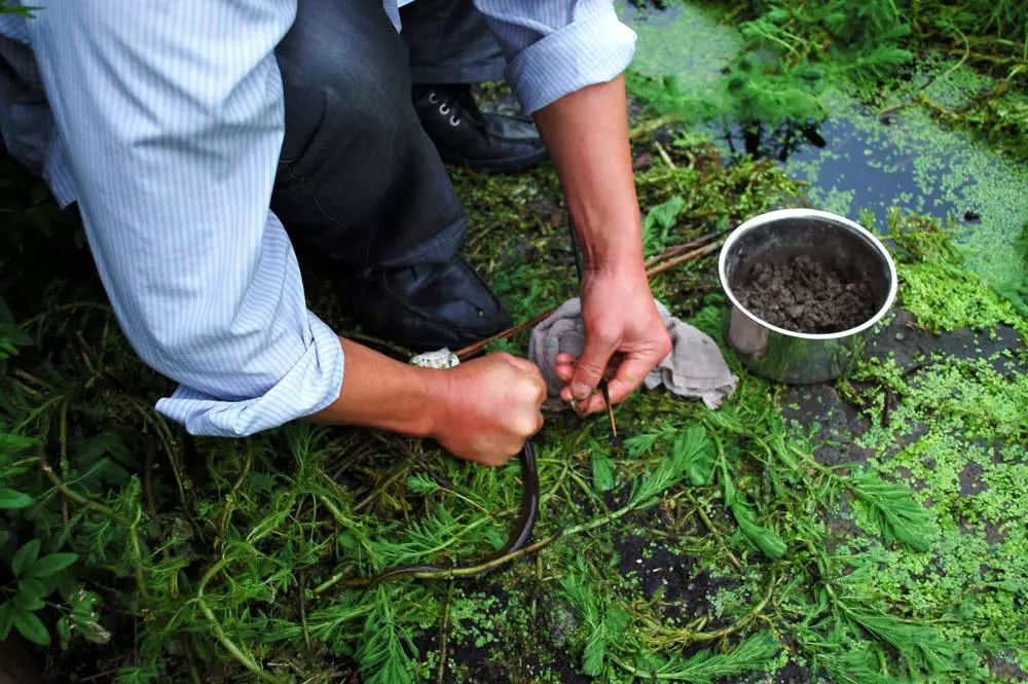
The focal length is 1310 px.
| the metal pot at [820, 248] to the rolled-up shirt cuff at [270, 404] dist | 1.8 feet. |
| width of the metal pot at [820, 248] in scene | 0.5 feet. |
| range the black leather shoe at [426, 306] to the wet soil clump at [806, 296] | 1.2 feet. |
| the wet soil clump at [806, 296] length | 0.4 feet. |
